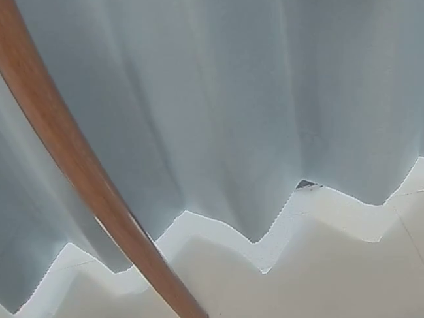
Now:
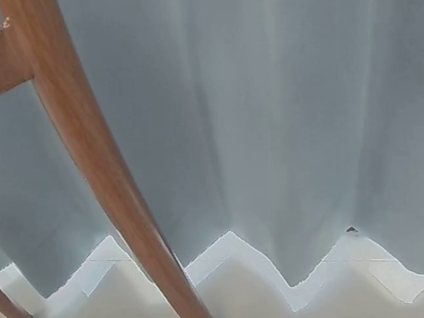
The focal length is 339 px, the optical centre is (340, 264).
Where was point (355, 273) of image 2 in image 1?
[316, 223]
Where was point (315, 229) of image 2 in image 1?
[265, 178]
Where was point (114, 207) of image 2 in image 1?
[56, 141]
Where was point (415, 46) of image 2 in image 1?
out of view
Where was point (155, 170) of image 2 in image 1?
[99, 153]
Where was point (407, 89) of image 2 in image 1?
[322, 20]
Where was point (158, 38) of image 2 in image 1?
[84, 21]
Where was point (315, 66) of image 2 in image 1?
[230, 9]
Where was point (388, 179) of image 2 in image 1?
[325, 115]
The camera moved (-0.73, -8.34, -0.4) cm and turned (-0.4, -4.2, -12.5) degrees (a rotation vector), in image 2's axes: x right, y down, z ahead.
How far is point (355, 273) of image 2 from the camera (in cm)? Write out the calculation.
Match in image 1: (316, 223)
Lens distortion: small
With the camera's turn undone = (316, 223) rotated by (0.4, 4.2, 12.5) degrees = (350, 219)
Shift in y = 219 - 273 = -54 px
Pixels from centre = 219 - 264 = -45 px
Depth = (focal length * move down - pixels from centre * move ahead) / shift = (339 * (-8.34) - (-45) * (-0.4)) / (-54) = (-2827.26 - 18) / (-54) = -2845.26 / (-54) = 52.7 cm
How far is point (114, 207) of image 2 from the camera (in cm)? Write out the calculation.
Match in image 1: (56, 141)
Lens distortion: too large to triangulate
Depth by eye: about 19.0 cm
